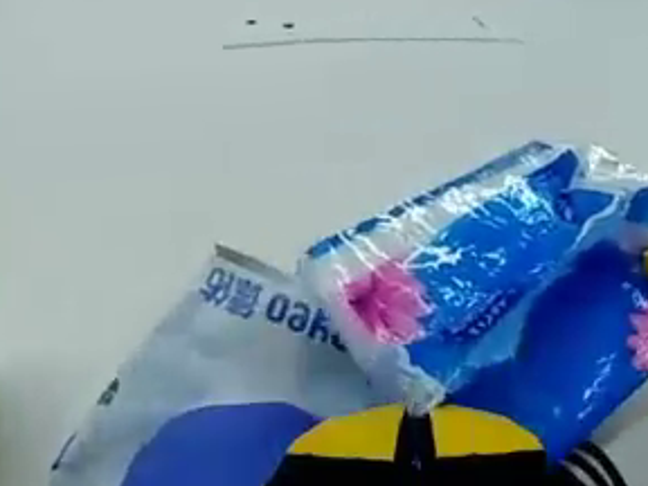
Which sits further from the lens, pixel (376,23) or pixel (41,167)? Answer in a sentence. Answer: Between pixel (41,167) and pixel (376,23), the greater distance from the camera belongs to pixel (376,23).
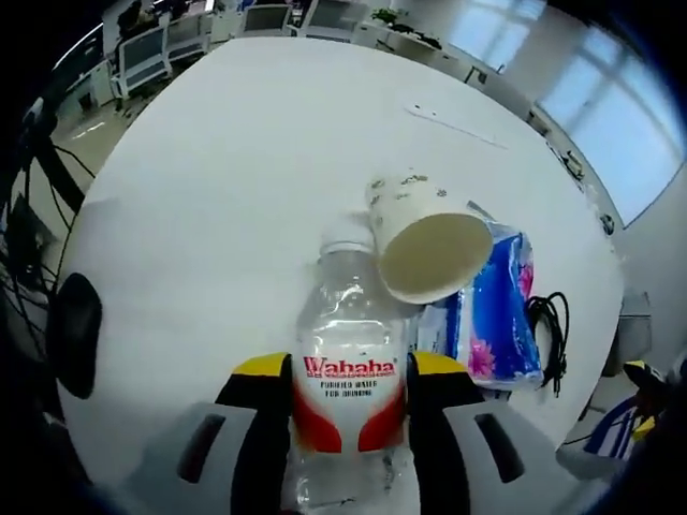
Which sits further from the lens, pixel (196,346) or pixel (361,174)? Answer in a sentence. Answer: Between pixel (361,174) and pixel (196,346), the greater distance from the camera belongs to pixel (361,174).
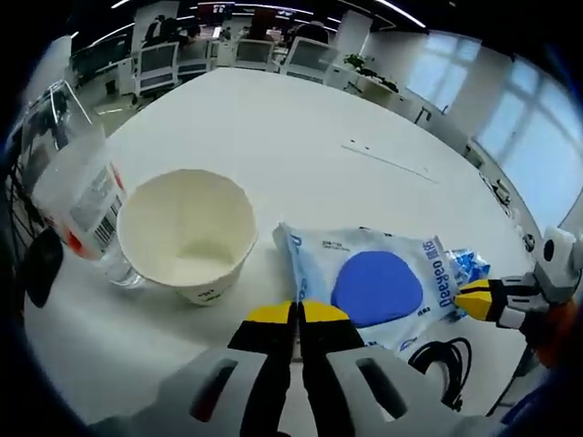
Which sits further from the lens, pixel (174,350) or pixel (387,175)? Answer in a sentence. Answer: Between pixel (387,175) and pixel (174,350), the greater distance from the camera belongs to pixel (387,175).
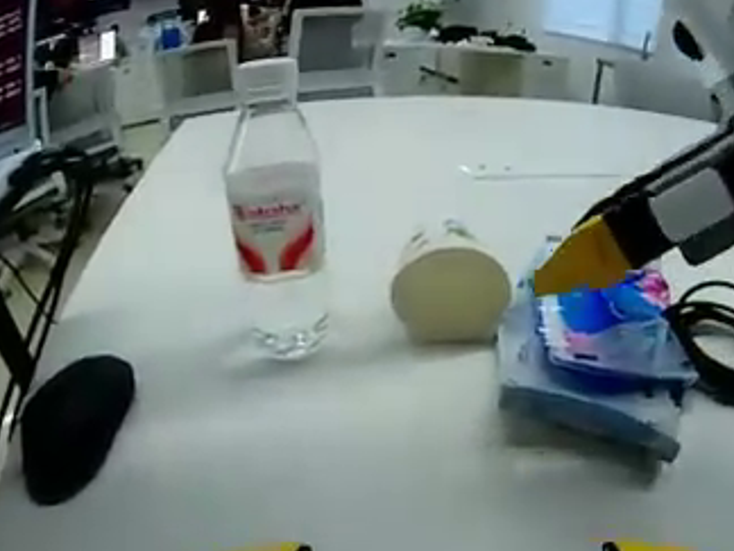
Which sits further from the lens, pixel (499,327) or pixel (313,481)? Answer in a sentence. Answer: Between pixel (313,481) and pixel (499,327), the greater distance from the camera belongs to pixel (499,327).
